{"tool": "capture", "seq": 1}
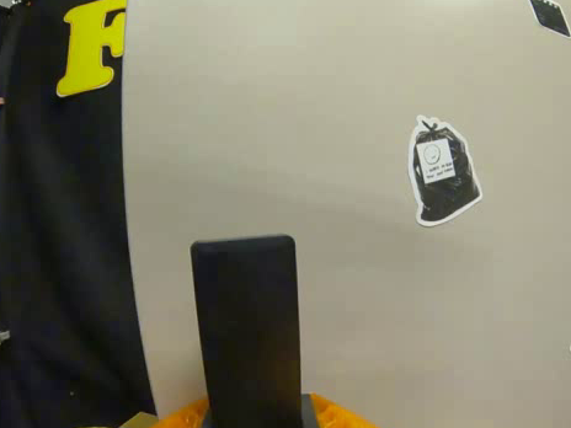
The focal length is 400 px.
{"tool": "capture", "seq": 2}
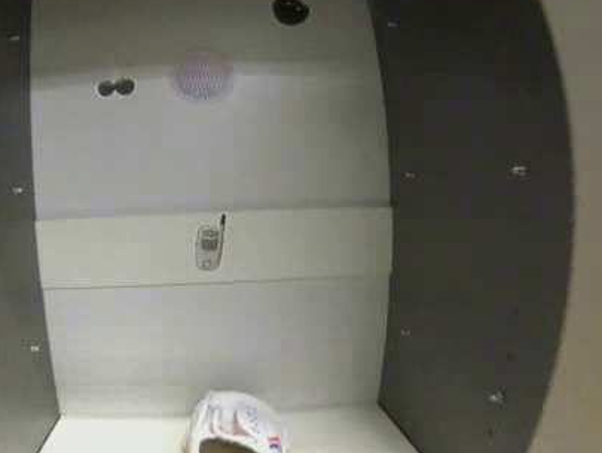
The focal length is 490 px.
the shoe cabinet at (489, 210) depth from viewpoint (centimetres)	31.0
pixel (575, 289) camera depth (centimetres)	22.4
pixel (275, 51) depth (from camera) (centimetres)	45.3
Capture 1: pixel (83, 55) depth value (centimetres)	76.8
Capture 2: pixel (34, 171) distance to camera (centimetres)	40.9
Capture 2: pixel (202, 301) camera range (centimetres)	44.6
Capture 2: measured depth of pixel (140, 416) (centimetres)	43.7
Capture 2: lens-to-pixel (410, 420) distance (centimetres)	40.8
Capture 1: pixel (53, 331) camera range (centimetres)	79.3
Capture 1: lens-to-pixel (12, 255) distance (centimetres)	77.9
